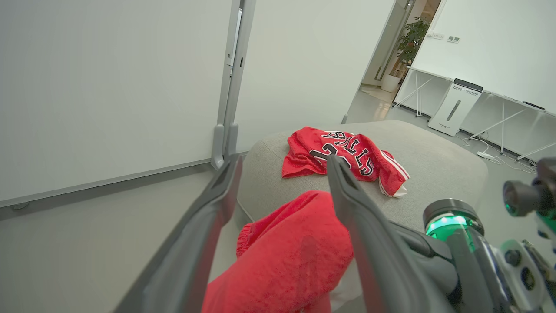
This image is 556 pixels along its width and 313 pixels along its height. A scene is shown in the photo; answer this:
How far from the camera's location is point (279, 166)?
1.784ft

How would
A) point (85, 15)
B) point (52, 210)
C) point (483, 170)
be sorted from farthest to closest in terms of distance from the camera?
point (483, 170), point (52, 210), point (85, 15)

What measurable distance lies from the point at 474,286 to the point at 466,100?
341.7 cm

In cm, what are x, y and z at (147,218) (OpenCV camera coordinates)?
(-41.2, 21.5, 66.9)

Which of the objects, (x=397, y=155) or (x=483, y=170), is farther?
(x=483, y=170)

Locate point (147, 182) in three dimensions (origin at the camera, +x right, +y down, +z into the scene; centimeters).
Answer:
(-49.2, 12.2, 79.5)

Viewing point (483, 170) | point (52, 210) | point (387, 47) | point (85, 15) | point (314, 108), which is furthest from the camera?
point (387, 47)

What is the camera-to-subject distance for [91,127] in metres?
0.57

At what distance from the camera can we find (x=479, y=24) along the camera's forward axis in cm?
264.8

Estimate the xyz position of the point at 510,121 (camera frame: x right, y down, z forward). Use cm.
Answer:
(305.1, -37.6, 265.1)

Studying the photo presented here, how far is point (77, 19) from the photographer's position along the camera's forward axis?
17.52 inches

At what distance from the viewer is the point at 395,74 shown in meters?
4.45

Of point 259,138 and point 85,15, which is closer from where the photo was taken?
point 85,15

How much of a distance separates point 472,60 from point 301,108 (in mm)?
3169

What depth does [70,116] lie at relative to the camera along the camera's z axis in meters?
0.52

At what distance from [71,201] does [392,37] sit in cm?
510.6

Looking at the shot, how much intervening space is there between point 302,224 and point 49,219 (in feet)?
2.69

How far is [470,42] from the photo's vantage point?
9.045ft

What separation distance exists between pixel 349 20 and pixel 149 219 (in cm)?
119.9

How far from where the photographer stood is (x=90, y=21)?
46.2 cm

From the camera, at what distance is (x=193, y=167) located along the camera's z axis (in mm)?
938

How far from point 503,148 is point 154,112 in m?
4.03

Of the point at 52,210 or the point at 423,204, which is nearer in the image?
the point at 423,204
